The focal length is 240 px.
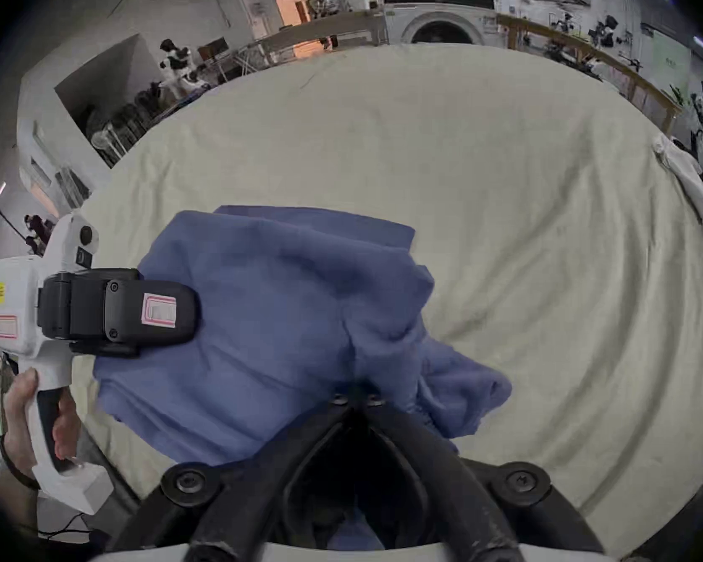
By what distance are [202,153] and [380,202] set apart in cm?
30.3

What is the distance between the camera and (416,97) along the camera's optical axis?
0.230 metres

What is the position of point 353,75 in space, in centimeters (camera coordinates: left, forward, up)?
(-0.3, 31.7, 36.1)

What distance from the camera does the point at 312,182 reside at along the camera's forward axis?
183mm

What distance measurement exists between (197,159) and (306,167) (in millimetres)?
213

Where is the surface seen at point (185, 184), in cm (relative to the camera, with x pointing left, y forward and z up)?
(21.4, 24.4, 12.5)

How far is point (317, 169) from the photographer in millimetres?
190

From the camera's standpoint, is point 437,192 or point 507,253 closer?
point 507,253

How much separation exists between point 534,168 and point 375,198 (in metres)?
0.140

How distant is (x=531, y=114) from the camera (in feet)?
0.601

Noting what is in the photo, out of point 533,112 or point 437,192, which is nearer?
point 437,192

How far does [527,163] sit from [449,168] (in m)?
0.076

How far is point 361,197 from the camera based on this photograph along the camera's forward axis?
164mm

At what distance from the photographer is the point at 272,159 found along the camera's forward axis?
0.706ft

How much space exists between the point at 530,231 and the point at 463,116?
0.512 ft

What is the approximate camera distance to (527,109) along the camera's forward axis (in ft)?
0.624

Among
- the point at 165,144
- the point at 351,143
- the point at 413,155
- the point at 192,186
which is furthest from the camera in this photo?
the point at 165,144

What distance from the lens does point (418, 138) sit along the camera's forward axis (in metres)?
0.186

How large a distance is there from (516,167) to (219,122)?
46.8 centimetres

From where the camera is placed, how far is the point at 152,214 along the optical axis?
9.29 inches

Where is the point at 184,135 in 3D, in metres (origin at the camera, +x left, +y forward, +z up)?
(0.364, 0.371, 0.315)

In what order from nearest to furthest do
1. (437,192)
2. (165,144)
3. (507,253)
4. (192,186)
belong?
(507,253) → (437,192) → (192,186) → (165,144)

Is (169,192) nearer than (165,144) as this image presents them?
Yes
